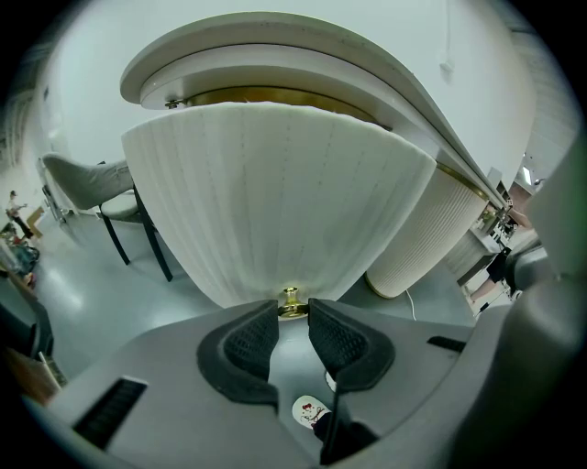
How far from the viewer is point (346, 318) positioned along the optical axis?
0.069 metres

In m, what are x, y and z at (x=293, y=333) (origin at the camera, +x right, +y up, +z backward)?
(0.008, -0.469, -0.548)

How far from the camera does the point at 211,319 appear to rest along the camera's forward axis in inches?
2.50

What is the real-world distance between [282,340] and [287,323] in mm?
78

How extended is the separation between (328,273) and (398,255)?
66.0cm

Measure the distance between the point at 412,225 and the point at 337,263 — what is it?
660mm

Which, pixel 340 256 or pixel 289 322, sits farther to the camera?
pixel 289 322

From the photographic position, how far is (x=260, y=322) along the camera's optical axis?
0.275ft

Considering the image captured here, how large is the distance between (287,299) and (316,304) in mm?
29

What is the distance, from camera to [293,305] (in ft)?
0.362

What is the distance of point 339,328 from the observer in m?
0.069

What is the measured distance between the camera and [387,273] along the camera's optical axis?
0.628 metres

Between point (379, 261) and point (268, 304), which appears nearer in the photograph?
point (268, 304)

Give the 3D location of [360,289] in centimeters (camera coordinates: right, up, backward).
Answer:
(40.9, -34.6, -74.4)

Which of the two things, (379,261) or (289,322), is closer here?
(289,322)

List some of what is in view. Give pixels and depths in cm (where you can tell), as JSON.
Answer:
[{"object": "small brass knob", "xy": [292, 298], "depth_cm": 11.4}, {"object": "drawer", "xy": [276, 201]}]

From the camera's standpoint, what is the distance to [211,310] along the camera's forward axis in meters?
0.580

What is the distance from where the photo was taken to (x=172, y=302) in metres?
0.554
